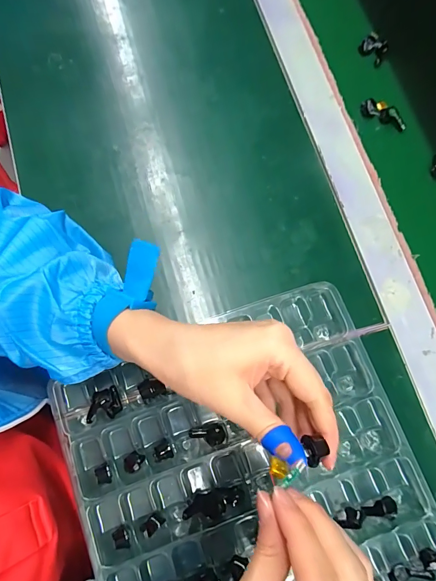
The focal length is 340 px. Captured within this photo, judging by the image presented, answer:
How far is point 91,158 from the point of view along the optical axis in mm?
364

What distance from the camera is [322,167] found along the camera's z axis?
0.373 metres

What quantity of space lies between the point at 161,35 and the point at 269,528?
1.581ft

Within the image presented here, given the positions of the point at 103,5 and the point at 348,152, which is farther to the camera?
the point at 103,5

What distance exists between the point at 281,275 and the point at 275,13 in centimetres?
30.5

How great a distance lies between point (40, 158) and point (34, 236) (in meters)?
0.148

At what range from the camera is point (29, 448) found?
23.7 centimetres

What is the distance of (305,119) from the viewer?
1.287 ft

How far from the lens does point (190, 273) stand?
329 millimetres

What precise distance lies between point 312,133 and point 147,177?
179mm

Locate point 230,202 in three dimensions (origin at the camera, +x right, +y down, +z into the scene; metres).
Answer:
(0.011, -0.082, 0.348)

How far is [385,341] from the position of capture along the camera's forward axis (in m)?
0.312

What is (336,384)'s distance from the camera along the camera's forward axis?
0.284 m

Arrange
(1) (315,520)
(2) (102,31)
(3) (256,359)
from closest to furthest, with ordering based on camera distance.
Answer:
(1) (315,520), (3) (256,359), (2) (102,31)

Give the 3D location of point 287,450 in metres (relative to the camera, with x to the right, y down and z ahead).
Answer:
(0.039, 0.091, 0.183)

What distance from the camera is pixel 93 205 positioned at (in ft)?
1.137

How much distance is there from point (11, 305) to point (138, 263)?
8.4 cm

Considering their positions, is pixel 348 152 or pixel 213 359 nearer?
pixel 213 359

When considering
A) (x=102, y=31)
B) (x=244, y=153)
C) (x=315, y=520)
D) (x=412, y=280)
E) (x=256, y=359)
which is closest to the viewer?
(x=315, y=520)

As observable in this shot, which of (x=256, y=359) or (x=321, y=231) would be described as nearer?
(x=256, y=359)

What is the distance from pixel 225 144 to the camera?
37.5 cm

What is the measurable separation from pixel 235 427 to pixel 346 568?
136mm

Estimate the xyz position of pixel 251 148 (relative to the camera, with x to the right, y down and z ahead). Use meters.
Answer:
(0.033, -0.140, 0.374)
